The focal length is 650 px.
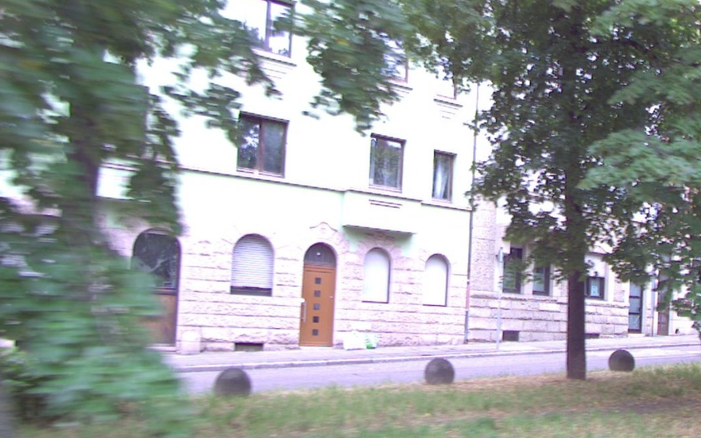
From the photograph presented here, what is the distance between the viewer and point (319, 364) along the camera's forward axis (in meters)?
15.5

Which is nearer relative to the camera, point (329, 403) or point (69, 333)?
point (69, 333)

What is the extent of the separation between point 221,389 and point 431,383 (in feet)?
9.87

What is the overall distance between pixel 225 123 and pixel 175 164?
184 centimetres

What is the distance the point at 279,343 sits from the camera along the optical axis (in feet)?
60.4

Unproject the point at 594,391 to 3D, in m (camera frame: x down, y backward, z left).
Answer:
(2.23, -8.36, -3.29)

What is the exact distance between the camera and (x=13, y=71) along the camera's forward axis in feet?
8.22

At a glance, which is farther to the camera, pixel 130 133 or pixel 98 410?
pixel 98 410

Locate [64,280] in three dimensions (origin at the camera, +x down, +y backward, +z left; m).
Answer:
(0.22, -2.51, 1.02)

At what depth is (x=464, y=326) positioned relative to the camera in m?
20.9

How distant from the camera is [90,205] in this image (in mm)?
2848

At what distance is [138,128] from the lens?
2979 millimetres

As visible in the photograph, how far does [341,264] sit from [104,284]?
54.8 ft

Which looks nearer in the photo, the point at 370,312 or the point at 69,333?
the point at 69,333

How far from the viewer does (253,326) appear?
18117 millimetres

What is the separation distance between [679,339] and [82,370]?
24142 mm

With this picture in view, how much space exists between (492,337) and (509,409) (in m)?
14.7

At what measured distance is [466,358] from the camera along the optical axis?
16242 millimetres

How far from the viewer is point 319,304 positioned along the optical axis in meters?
19.2

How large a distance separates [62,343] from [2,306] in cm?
29

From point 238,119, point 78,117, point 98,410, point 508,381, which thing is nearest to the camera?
point 78,117

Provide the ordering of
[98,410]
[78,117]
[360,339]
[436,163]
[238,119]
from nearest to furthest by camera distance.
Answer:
[78,117]
[238,119]
[98,410]
[360,339]
[436,163]

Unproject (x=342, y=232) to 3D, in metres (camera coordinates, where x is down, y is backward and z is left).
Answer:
(0.39, -19.43, 0.19)
